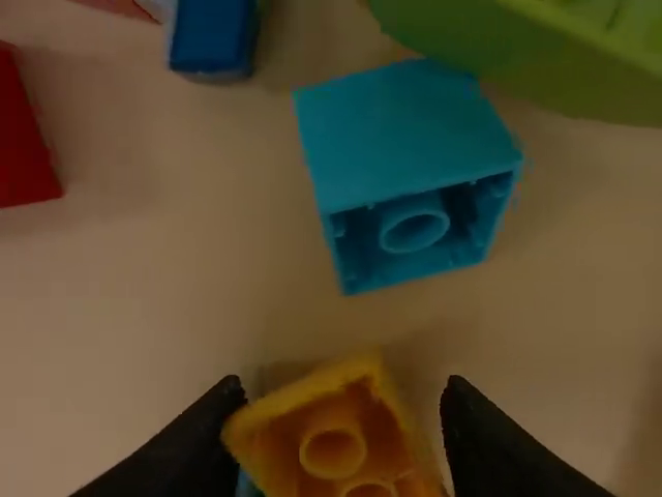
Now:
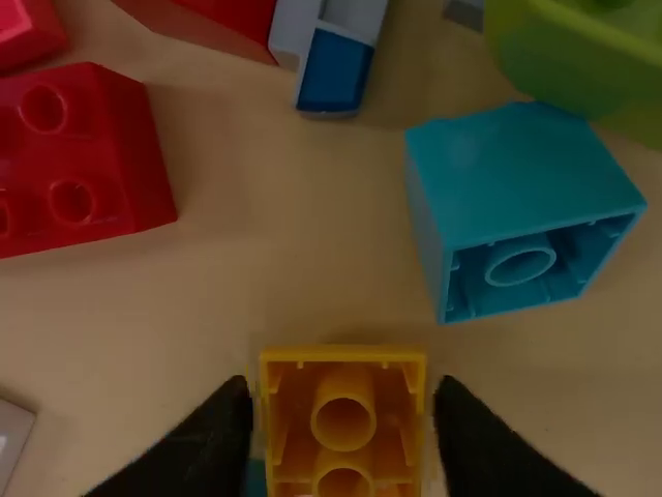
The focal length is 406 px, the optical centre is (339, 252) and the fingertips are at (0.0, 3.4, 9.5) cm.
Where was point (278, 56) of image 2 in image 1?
[149, 9]
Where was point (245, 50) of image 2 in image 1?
[113, 3]
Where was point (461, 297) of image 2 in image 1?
[365, 267]
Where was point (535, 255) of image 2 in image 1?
[428, 219]
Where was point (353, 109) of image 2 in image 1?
[236, 68]
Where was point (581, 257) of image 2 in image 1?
[479, 219]
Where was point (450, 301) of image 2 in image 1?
[349, 270]
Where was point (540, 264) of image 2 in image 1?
[436, 229]
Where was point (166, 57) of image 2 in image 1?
[29, 14]
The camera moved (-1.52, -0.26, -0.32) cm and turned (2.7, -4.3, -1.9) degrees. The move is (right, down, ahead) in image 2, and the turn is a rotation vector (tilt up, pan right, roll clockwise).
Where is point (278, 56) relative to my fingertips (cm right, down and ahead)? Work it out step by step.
Same point in image 1: (149, 9)
Lens distortion: small
With the camera's turn undone = (149, 9) rotated by (-2.7, 4.3, 1.9) degrees = (197, 36)
Shift in x = 197 − 278 = -81 px
Pixels from centre = 197 − 339 = -142 px
Depth = (focal length × move right − pixels from centre × move ahead) / shift = (406 × (-1.52) − (-142) × (-0.32)) / (-81) = (-617.12 − 45.44) / (-81) = -662.56 / (-81) = 8.2 cm
Right of the camera = (x − centre x) × depth / focal length = (278 − 339) × 8.2 / 406 = -1.2 cm
Down from the camera = (y − centre y) × depth / focal length = (56 − 252) × 8.2 / 406 = -4.0 cm
From the fingertips = (right, down, depth) − fingertips = (-1.2, -4.0, 8.2) − (0.0, 3.4, 9.5) = (-1.2, -7.4, -1.3) cm
Would closing now pinch that exact spot? no
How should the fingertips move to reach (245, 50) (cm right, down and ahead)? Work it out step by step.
Same point in image 1: (113, 3)
Lens distortion: small
With the camera's turn undone = (113, 3) rotated by (-2.7, 4.3, 1.9) degrees = (164, 31)
Shift in x = 164 − 245 = -81 px
Pixels from centre = 164 − 339 = -175 px
Depth = (focal length × move right − pixels from centre × move ahead) / shift = (406 × (-1.52) − (-175) × (-0.32)) / (-81) = (-617.12 − 56) / (-81) = -673.12 / (-81) = 8.3 cm
Right of the camera = (x − centre x) × depth / focal length = (245 − 339) × 8.3 / 406 = -1.9 cm
Down from the camera = (y − centre y) × depth / focal length = (50 − 252) × 8.3 / 406 = -4.1 cm
From the fingertips = (right, down, depth) − fingertips = (-1.9, -4.1, 8.3) − (0.0, 3.4, 9.5) = (-1.9, -7.5, -1.2) cm
Would closing now pinch that exact spot? no
